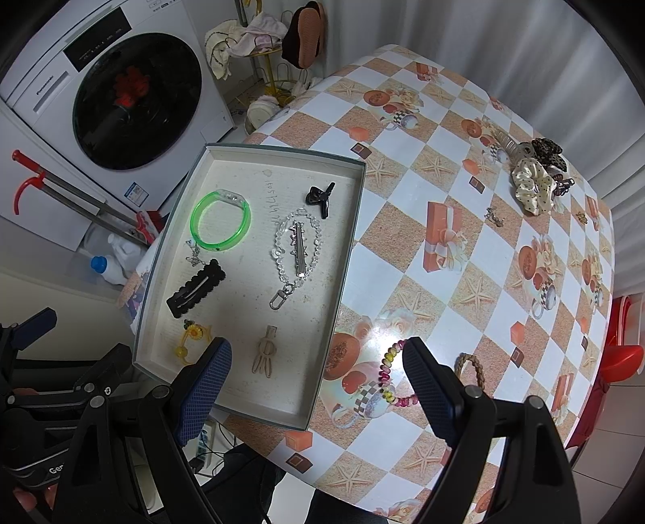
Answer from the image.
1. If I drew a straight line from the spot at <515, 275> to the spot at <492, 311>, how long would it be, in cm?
roughly 7.0 centimeters
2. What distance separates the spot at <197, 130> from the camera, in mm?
Somewhere near 803 millimeters.
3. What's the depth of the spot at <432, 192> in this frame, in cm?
Approximately 28.6 centimeters.
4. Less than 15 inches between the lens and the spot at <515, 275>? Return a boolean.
True
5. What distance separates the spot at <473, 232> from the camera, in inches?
It's 10.7 inches away.
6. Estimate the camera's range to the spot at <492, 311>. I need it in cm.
It's 24.9 centimeters away.
